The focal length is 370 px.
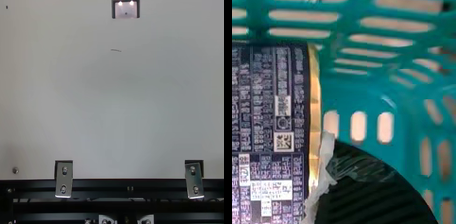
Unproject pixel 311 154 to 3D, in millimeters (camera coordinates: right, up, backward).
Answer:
(-11, -14, -122)

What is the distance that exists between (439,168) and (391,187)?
11.9cm

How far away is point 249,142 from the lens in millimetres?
118

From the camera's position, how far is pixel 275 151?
120mm

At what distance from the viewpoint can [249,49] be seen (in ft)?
0.390

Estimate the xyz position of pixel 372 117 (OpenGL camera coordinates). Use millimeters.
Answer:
(17, -4, -235)

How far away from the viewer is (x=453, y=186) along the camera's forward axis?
207 mm

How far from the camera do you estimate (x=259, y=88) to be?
4.66 inches

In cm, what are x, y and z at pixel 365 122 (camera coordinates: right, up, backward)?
(1.3, -0.7, -23.4)

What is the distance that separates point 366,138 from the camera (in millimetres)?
235

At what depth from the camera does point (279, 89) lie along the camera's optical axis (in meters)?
0.120

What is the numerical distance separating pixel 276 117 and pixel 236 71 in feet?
0.066

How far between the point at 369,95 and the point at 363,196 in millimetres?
136

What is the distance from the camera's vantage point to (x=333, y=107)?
228 millimetres

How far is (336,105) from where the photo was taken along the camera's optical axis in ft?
0.750
